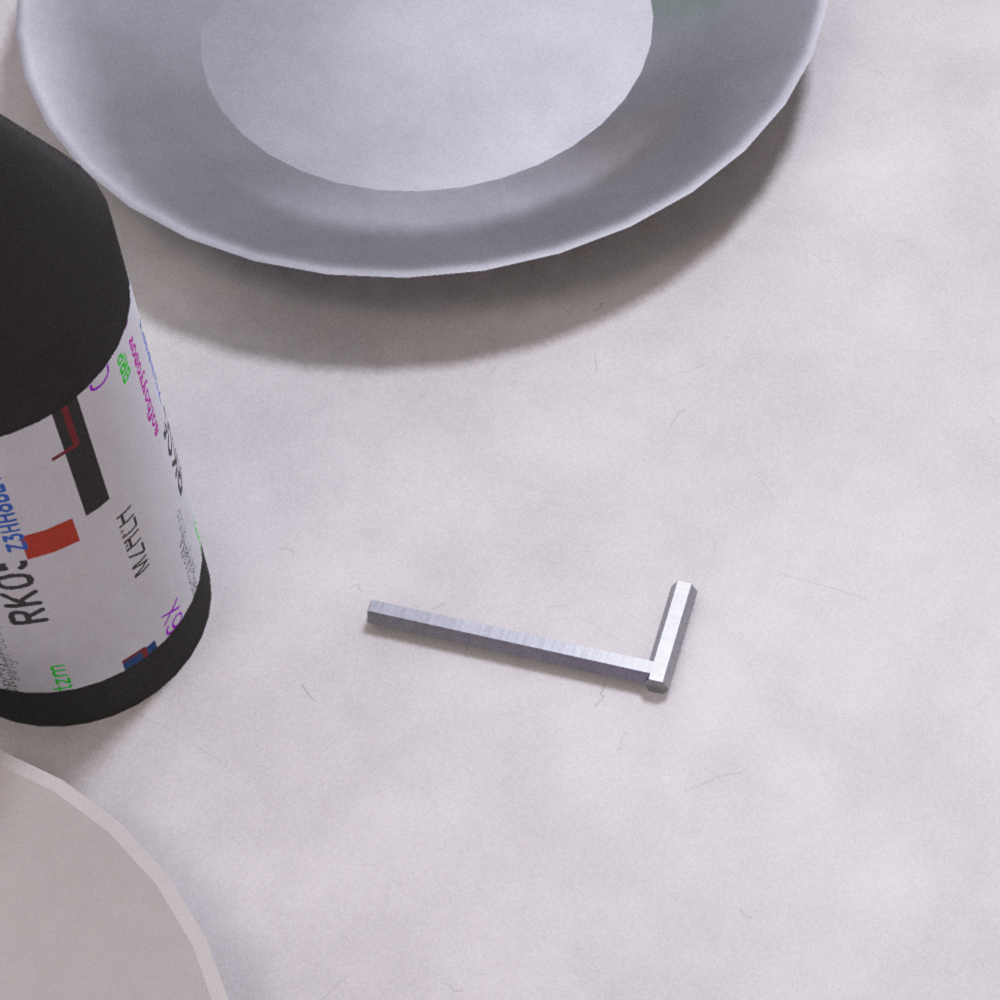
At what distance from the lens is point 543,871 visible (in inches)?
19.96

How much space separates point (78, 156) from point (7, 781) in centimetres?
17.8

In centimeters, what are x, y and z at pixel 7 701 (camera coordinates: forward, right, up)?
(52.8, -10.8, -4.4)

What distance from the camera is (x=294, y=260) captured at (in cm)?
57.9

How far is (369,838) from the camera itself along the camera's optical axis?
51.4 cm

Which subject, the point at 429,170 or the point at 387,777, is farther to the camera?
the point at 429,170

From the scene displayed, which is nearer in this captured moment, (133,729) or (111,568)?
(111,568)

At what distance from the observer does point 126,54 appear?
25.21 inches

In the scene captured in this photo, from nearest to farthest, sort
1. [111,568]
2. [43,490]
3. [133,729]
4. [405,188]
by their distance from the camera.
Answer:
[43,490] < [111,568] < [133,729] < [405,188]

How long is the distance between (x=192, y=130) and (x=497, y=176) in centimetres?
8.1

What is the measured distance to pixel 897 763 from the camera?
51.7 cm

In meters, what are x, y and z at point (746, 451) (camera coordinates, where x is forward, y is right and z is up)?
(0.568, 0.058, 0.011)

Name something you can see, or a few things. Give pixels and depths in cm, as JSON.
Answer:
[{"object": "hex key", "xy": [556, 650], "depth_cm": 53.2}]

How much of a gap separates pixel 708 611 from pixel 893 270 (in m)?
0.112

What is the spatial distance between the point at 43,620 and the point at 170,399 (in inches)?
3.99

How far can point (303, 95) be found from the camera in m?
0.639

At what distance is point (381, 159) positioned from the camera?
624 mm

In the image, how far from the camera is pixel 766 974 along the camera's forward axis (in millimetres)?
491
